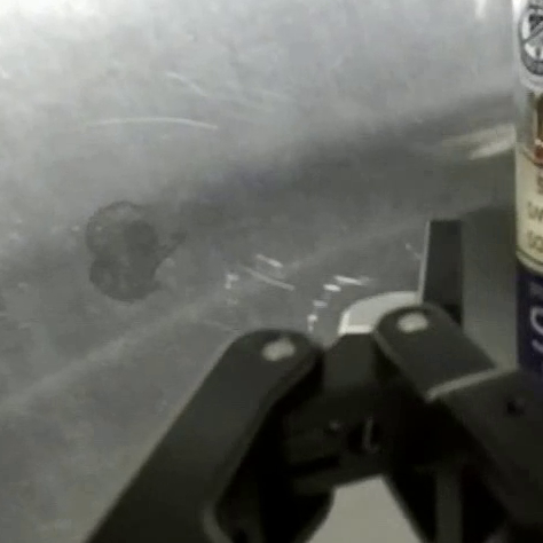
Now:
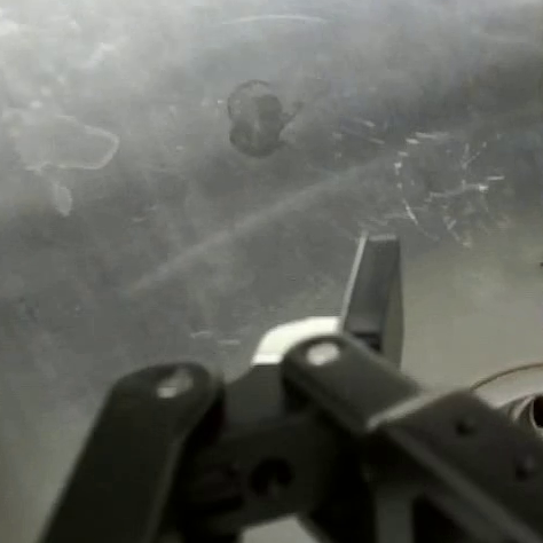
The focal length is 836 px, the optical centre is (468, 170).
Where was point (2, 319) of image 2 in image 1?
out of view
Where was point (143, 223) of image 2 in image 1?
out of view
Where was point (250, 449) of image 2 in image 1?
on the gripper
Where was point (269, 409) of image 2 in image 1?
on the gripper
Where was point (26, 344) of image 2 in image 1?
out of view
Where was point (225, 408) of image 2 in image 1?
on the gripper
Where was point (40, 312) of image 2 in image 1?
out of view
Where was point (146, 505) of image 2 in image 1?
on the gripper
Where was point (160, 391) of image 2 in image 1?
on the gripper
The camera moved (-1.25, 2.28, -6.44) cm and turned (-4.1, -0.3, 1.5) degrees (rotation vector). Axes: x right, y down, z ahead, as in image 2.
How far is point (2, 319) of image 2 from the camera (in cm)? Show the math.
In image 1: out of view, so can't triangulate
Depth by eye: about 28.3 cm
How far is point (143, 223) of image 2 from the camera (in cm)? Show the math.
In image 1: out of view, so can't triangulate
Depth by eye: about 27.4 cm
